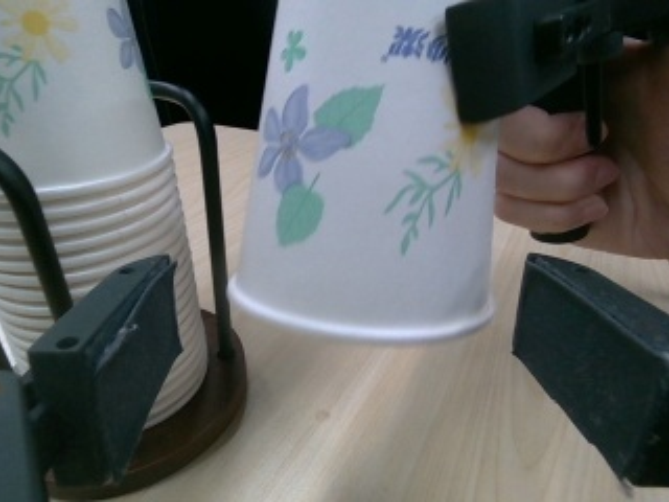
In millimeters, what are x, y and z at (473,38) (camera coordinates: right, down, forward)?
(27, -41, 89)

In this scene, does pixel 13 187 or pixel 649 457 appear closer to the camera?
pixel 649 457

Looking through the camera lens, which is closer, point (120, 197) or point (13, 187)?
point (13, 187)

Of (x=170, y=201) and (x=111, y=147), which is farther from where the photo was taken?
(x=170, y=201)

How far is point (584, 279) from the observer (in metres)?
0.089

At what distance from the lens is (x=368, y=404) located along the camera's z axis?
20.6 cm

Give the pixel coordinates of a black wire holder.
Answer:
(210, 162)

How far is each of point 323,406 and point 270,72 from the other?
5.83 inches

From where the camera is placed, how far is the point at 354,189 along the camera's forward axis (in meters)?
0.096

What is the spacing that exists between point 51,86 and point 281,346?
16.1 centimetres

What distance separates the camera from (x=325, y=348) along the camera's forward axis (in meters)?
0.238

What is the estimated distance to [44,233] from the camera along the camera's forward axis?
0.374 ft

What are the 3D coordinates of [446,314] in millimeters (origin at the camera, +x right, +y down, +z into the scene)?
(25, 14, 103)

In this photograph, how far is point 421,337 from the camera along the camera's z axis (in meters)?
0.100

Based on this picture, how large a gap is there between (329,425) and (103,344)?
147 millimetres

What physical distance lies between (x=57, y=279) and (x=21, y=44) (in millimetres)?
61

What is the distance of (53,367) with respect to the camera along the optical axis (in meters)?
0.058

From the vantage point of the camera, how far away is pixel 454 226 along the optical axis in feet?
0.331
